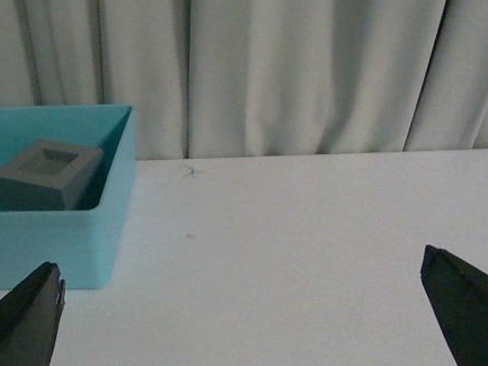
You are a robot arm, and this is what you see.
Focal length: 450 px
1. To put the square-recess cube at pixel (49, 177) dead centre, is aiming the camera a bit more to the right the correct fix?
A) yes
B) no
B)
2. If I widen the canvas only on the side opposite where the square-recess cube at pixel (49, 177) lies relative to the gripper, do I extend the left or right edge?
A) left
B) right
B)
